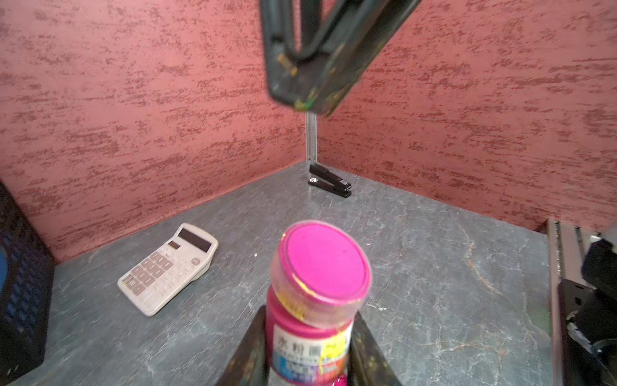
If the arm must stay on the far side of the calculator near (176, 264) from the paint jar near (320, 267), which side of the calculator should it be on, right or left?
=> Left.
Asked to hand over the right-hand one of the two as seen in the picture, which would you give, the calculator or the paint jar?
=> The paint jar.
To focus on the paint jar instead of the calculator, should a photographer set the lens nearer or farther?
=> Nearer.
